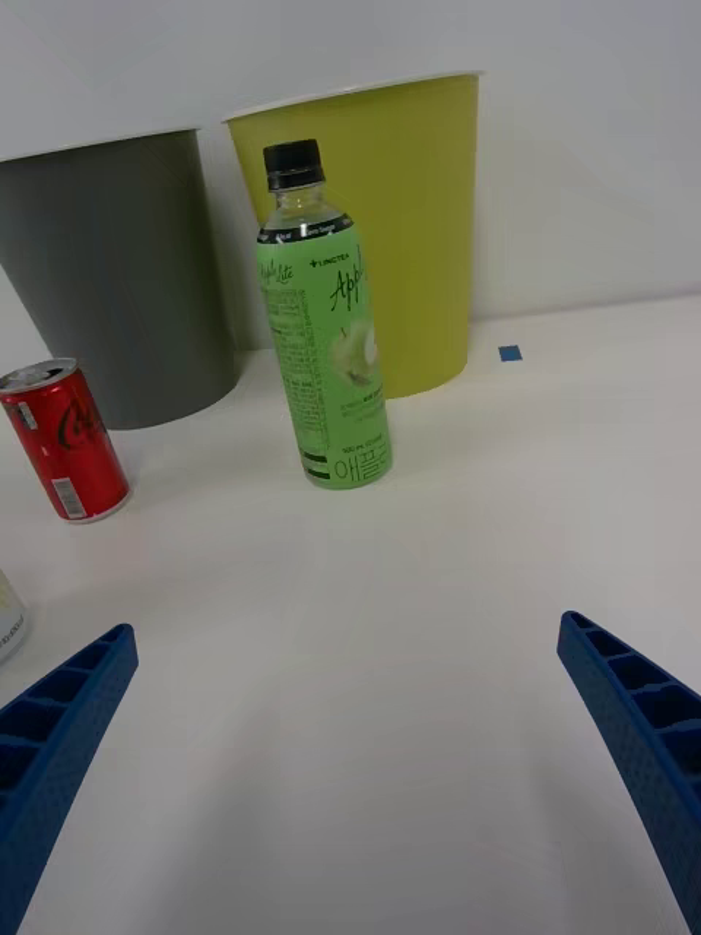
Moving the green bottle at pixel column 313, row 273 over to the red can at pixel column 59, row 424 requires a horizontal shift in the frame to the left.
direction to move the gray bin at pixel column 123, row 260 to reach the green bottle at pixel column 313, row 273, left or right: right
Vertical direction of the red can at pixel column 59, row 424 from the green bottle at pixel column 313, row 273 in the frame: down
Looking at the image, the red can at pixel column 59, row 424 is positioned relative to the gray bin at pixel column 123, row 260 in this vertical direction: down.
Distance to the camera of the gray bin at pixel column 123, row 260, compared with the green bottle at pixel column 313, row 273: farther.
